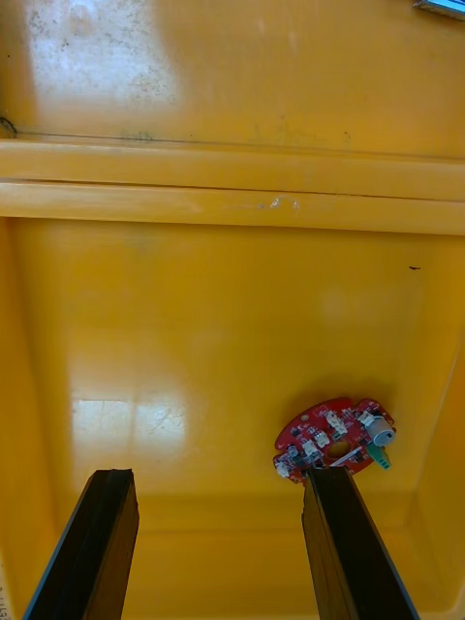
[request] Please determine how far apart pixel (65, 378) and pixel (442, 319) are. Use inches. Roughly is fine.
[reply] Approx. 10 inches.
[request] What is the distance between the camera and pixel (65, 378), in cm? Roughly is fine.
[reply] Approx. 27 centimeters.
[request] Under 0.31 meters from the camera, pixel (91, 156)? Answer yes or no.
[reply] Yes.
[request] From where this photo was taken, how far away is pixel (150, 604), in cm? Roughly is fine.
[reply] Approx. 28 centimeters.
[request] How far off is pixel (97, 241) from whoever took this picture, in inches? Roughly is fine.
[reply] Approx. 9 inches.
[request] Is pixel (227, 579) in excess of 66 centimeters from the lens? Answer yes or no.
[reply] No.
